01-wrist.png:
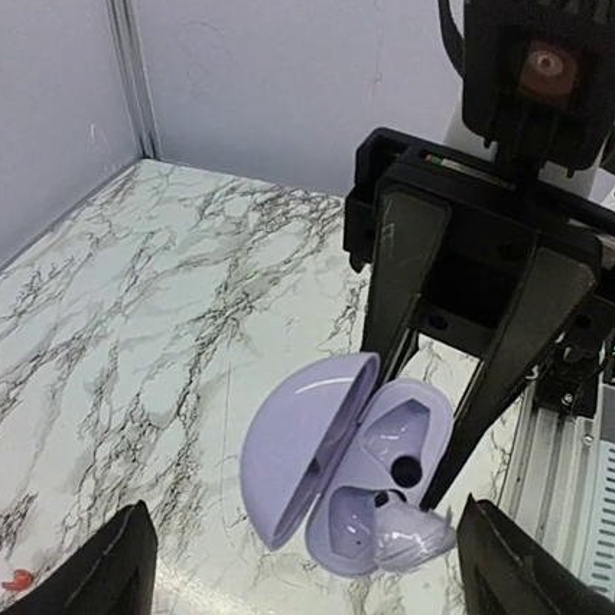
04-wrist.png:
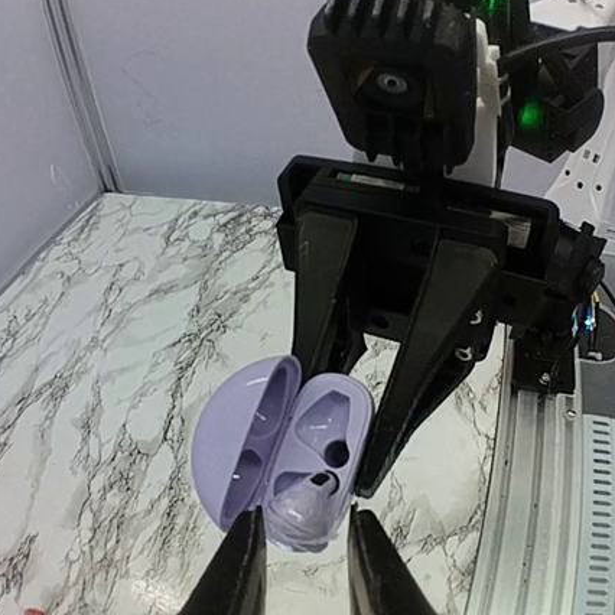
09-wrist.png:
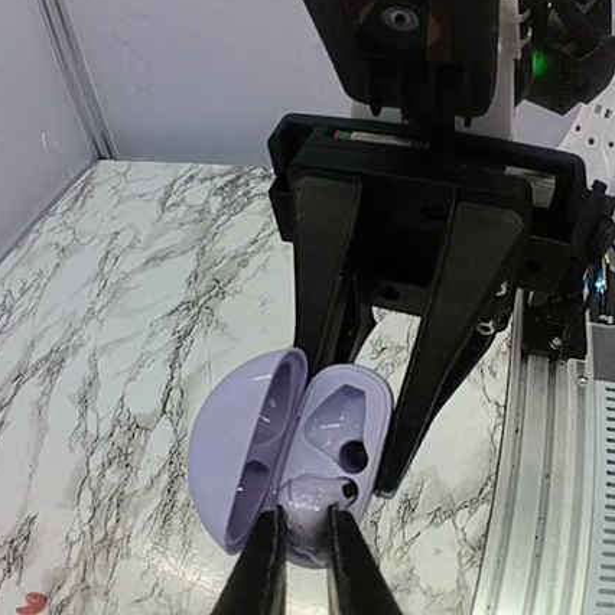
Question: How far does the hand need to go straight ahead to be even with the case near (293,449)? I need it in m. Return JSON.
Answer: {"result_m": 0.017}

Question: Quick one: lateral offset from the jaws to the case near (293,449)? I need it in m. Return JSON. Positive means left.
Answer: {"left_m": 0.003}

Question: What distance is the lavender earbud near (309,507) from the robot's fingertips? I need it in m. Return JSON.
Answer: {"result_m": 0.006}

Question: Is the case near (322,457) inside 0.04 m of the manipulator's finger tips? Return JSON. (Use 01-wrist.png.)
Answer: {"result": true}

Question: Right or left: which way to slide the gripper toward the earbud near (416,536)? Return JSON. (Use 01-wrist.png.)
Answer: {"result": "right"}

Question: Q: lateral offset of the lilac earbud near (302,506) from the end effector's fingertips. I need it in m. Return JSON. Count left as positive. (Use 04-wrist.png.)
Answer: {"left_m": 0.001}

